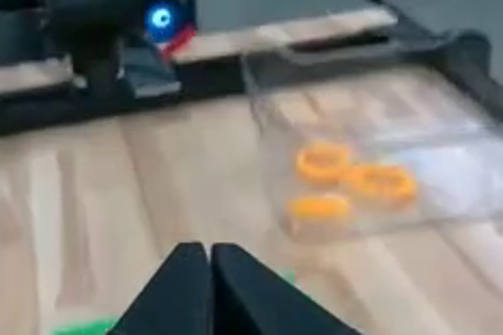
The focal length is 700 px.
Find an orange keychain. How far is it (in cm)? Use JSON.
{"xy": [321, 157], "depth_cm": 60.0}
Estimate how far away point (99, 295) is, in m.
0.516
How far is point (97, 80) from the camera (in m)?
0.744
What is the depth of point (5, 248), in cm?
57.7
